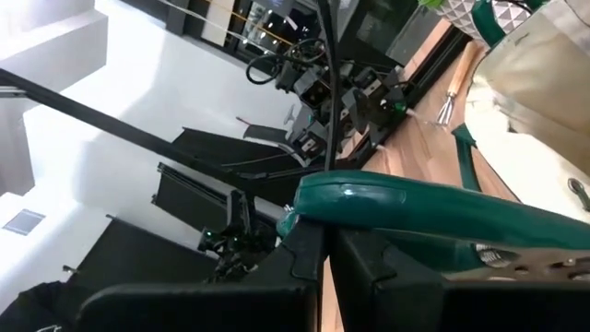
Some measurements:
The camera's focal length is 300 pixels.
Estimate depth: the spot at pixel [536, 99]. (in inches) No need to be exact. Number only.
10
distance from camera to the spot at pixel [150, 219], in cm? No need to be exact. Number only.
323
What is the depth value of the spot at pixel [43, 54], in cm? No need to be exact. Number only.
266
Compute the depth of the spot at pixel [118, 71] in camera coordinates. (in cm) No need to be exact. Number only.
352
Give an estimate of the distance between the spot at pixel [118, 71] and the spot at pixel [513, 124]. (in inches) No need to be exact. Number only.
164
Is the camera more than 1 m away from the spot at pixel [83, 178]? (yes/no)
Yes
